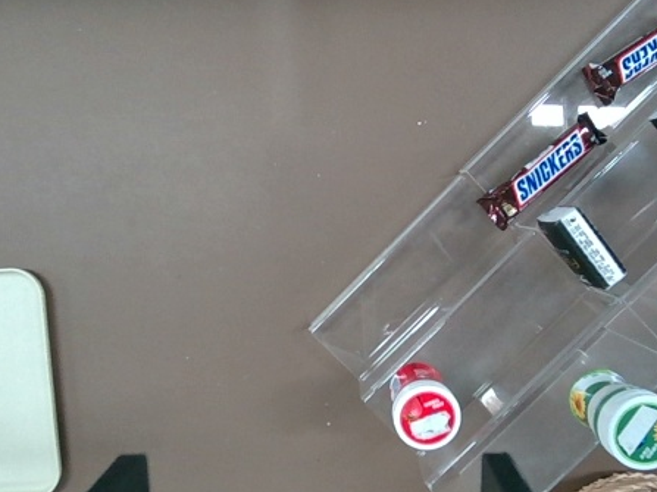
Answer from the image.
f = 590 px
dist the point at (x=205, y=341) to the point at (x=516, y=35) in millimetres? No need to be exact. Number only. 460
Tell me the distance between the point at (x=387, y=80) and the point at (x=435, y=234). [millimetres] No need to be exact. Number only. 169
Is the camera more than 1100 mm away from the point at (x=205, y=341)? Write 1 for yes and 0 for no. 0
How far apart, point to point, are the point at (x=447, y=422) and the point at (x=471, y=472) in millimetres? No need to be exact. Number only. 146
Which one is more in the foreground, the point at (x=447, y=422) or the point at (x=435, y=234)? point at (x=447, y=422)
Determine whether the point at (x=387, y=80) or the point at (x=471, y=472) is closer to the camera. point at (x=471, y=472)
